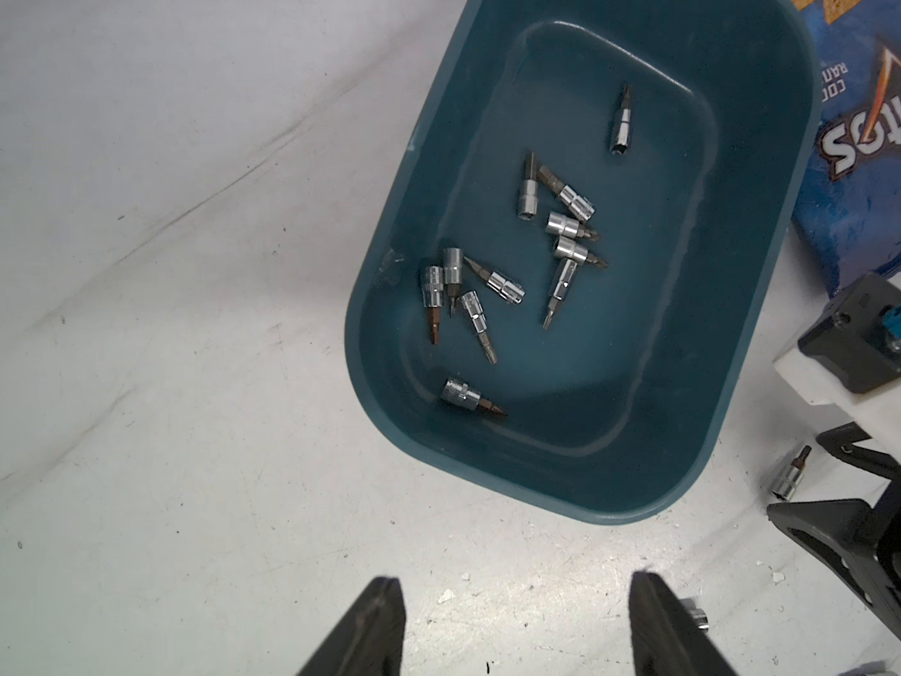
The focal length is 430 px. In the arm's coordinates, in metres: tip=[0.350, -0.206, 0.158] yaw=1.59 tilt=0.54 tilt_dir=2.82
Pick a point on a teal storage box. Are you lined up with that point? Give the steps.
Teal storage box: at (574, 238)
Going straight down, the gripper lands at: (444, 453)
Offset right in the image ≈ 0.073 m
Offset up in the image ≈ 0.111 m
Image right, in the arm's axes = (cos(yaw), sin(yaw)) = (cos(1.59), sin(1.59)) = (-0.019, 1.000)
Image up, in the arm's axes = (-sin(yaw), cos(yaw)) = (-1.000, -0.019)
Move = offset right × image right + offset up × image up = 0.073 × (-0.019, 1.000) + 0.111 × (-1.000, -0.019) = (-0.112, 0.071) m
Goal = tip + move = (0.350, -0.206) + (-0.112, 0.071) = (0.238, -0.135) m
Distance to move = √((-0.112)² + 0.071²) = 0.133 m
Lined up (within 0.02 m)? 0.133 ≥ 0.02, so no
